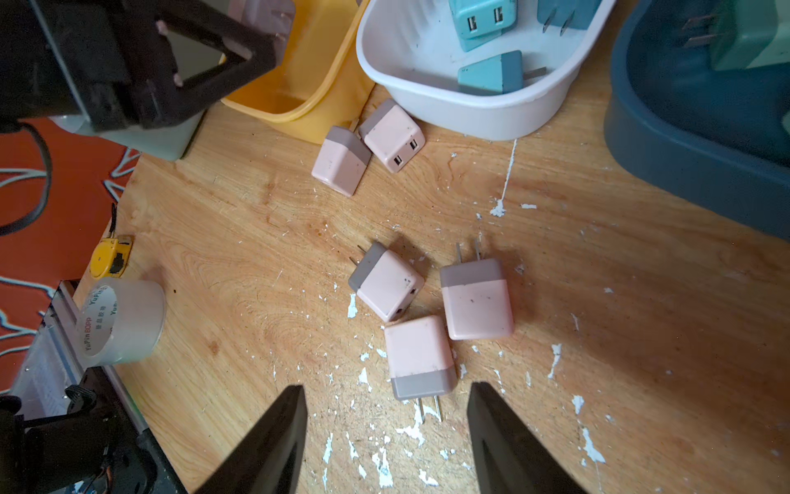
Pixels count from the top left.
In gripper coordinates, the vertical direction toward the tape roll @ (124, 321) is down.
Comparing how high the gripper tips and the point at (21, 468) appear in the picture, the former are higher.
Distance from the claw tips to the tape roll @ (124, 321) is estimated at 369 mm.
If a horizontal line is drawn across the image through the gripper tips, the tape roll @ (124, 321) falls above it.
